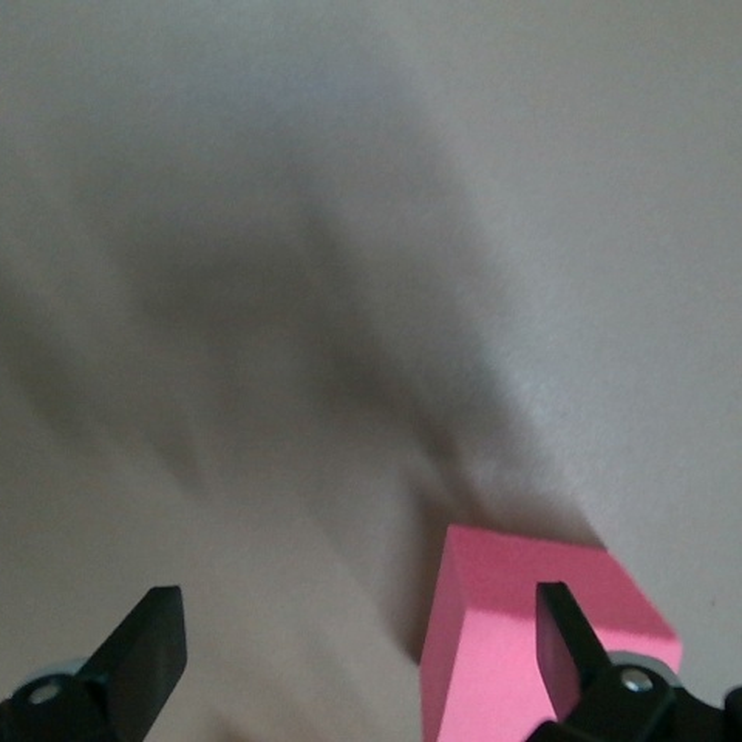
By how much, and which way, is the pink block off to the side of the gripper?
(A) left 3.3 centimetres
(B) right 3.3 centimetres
(B)
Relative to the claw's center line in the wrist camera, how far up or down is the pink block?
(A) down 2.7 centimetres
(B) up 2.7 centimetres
(A)
